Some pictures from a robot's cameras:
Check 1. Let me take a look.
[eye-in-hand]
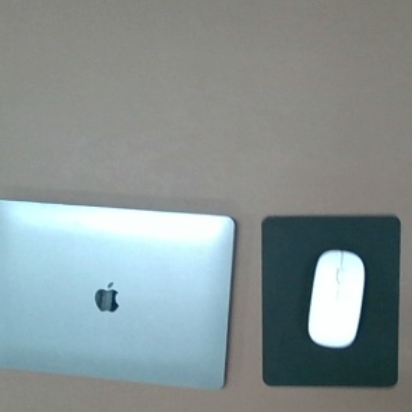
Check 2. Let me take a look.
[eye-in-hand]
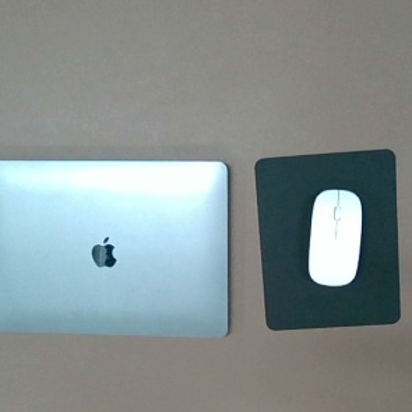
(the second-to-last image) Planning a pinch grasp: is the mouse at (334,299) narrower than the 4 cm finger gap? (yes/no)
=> No.
